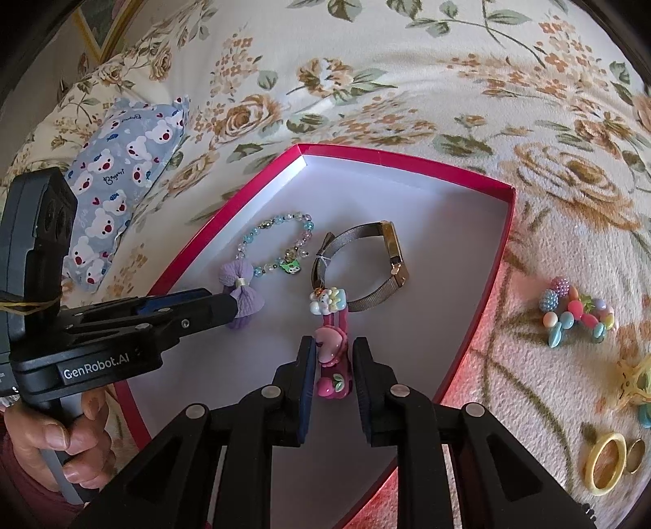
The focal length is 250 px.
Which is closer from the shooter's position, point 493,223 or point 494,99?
point 493,223

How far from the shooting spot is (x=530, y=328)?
0.105m

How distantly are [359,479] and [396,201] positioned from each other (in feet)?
0.606

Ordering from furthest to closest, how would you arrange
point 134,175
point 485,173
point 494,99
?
point 134,175, point 494,99, point 485,173

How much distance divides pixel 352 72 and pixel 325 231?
0.339 meters

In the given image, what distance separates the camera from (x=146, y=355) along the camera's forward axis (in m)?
0.078

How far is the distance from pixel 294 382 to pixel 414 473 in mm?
54

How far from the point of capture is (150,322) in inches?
3.78

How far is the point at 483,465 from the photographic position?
41 millimetres

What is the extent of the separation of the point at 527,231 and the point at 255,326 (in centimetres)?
20.2

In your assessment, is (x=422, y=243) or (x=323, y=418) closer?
(x=323, y=418)

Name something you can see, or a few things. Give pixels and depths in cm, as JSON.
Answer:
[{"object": "pink charm clip", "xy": [332, 350], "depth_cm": 11.8}]

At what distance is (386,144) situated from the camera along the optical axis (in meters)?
0.242

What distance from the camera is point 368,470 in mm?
94

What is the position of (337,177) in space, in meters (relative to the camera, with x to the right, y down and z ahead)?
(0.006, -0.095, 0.221)

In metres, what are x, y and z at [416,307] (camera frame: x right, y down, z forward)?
(0.048, 0.016, 0.134)

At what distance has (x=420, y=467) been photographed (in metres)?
0.045

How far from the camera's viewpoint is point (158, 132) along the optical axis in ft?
1.473
